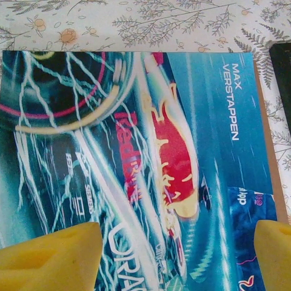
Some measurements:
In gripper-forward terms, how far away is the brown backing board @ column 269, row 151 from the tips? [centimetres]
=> 18.2
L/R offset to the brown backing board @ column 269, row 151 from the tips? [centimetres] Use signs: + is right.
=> 11.2
